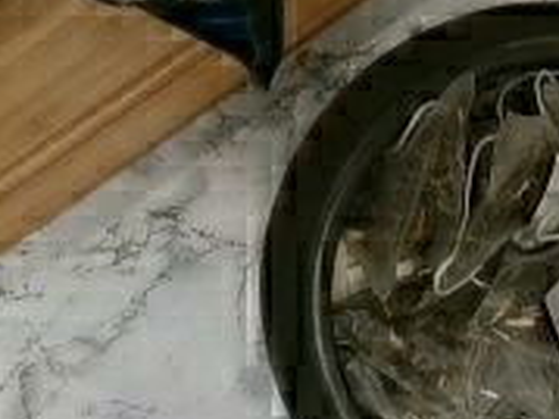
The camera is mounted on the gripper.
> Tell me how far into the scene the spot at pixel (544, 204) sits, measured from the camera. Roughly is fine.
23 cm
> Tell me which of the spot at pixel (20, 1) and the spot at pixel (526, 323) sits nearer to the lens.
the spot at pixel (526, 323)
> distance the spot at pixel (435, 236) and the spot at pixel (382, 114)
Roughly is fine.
3 cm
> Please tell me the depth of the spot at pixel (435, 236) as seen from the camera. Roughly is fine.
25 cm
